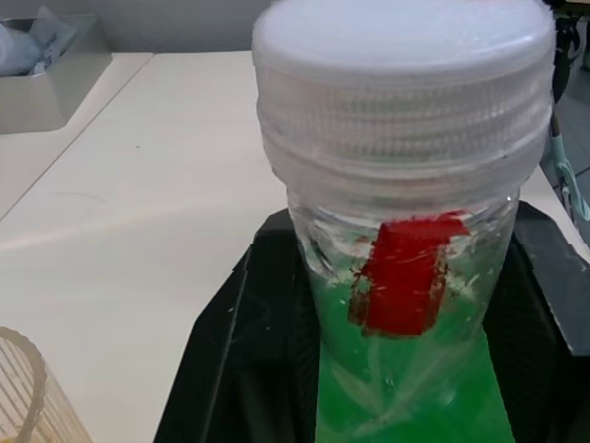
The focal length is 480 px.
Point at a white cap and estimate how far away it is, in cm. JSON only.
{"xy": [406, 118], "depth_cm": 5.0}
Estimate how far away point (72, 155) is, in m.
0.399
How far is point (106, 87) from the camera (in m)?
0.508
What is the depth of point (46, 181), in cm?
36.9
